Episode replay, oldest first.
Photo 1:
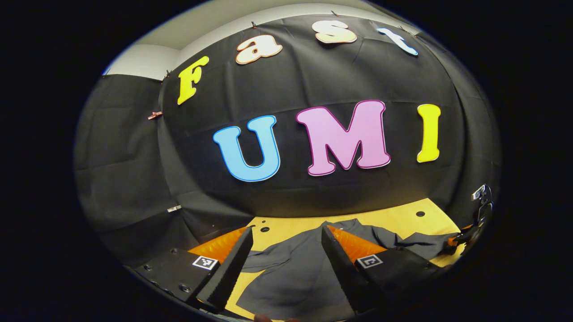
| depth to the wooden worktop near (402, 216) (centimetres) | 49 |
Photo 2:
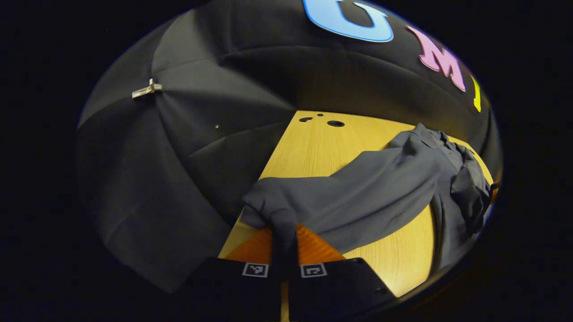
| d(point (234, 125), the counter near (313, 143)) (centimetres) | 28 |
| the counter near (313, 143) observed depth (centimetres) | 31 |
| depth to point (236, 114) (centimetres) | 42 |
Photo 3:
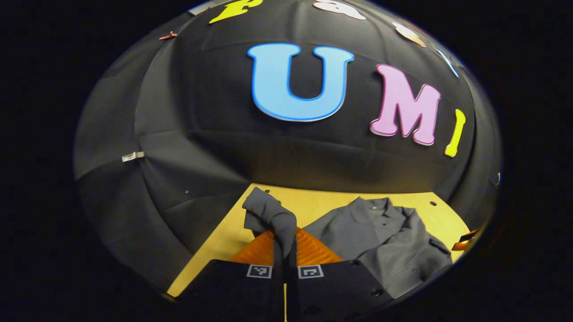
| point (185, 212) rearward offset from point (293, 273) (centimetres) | 43 |
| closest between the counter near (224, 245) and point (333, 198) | counter near (224, 245) |
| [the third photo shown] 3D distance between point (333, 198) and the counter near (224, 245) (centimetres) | 45 |
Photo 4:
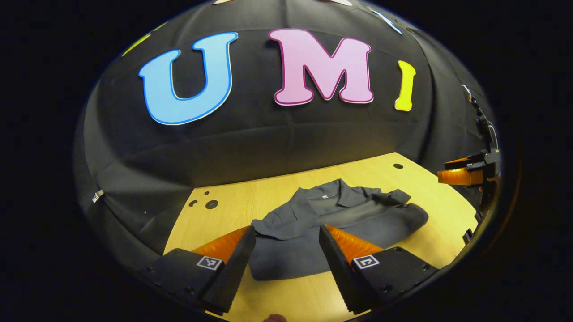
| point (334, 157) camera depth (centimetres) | 57 |
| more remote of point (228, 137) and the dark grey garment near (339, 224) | point (228, 137) |
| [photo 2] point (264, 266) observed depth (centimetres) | 7 |
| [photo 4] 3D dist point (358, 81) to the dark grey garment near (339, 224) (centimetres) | 51 |
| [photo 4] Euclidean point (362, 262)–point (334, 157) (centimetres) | 54 |
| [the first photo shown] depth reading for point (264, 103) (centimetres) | 55 |
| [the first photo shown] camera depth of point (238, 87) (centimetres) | 54 |
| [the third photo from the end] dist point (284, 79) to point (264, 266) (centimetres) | 50 |
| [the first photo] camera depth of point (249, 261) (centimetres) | 46 |
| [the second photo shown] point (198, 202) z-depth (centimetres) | 39 |
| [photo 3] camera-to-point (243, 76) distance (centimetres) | 35 |
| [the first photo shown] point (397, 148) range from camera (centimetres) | 47 |
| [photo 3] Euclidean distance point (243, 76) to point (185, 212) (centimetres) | 65 |
